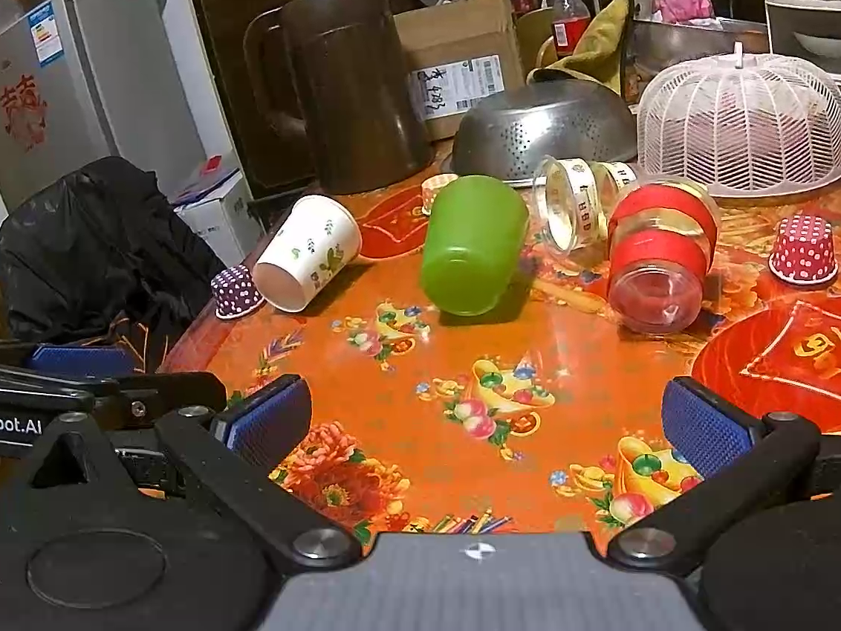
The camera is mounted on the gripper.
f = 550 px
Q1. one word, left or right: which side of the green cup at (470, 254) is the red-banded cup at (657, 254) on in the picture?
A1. right

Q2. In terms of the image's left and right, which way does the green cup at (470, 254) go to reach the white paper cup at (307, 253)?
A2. left

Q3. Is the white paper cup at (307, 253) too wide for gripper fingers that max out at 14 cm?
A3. no

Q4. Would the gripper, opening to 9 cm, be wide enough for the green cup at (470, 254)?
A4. yes

